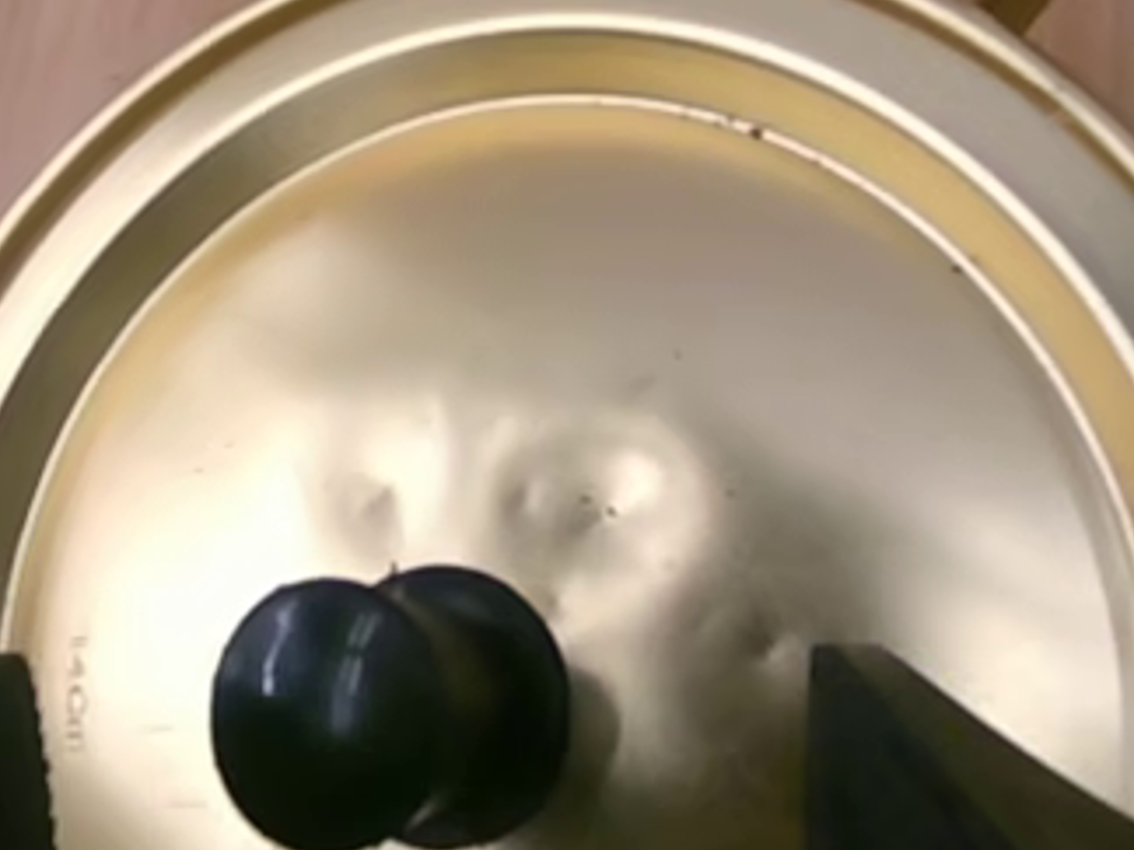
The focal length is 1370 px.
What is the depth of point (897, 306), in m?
0.138
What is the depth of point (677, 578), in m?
0.139
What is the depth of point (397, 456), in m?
0.153
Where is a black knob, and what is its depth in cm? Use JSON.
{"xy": [393, 711], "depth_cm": 11.3}
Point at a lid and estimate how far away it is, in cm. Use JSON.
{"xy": [673, 278], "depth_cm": 14.7}
